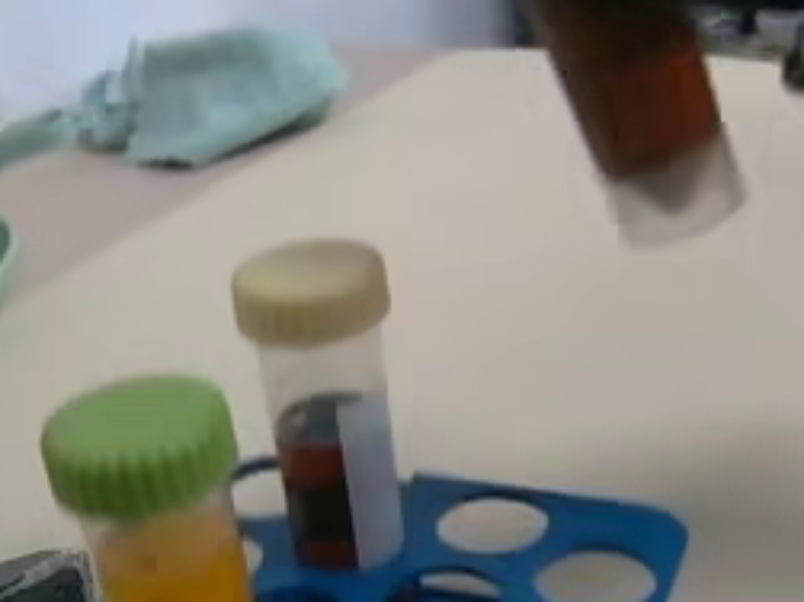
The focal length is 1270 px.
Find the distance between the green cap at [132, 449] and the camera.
about 0.214m

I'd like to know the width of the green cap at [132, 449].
about 0.032m

